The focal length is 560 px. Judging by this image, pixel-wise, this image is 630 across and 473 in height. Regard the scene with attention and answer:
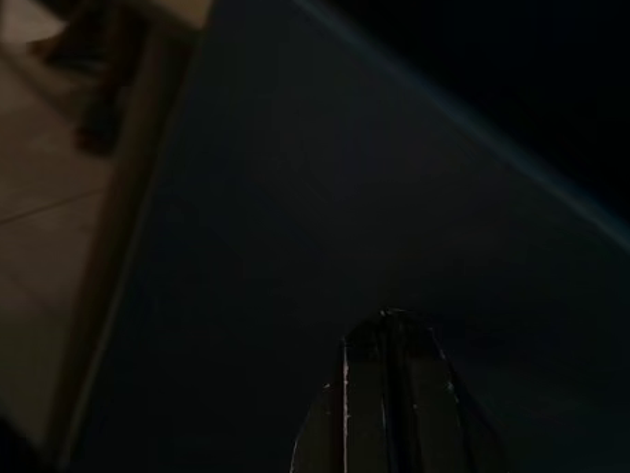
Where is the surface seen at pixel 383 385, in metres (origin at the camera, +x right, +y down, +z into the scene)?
(0.010, 0.022, 0.083)

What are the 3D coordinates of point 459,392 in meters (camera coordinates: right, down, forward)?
(0.021, 0.023, 0.082)

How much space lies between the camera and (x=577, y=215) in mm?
95

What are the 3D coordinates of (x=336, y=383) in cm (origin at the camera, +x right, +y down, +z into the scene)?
(0.3, 2.3, 8.7)

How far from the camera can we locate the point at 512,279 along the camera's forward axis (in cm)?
10.3

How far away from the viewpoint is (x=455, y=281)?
10.9 cm

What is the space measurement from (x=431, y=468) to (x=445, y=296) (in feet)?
0.15

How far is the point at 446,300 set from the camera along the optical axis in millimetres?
109

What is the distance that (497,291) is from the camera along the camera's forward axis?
10.5cm

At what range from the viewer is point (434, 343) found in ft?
0.29

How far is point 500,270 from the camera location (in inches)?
4.09

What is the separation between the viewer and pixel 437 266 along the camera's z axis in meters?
0.11

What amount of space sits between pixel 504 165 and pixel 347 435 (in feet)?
0.18

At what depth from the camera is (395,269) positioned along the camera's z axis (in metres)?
0.12
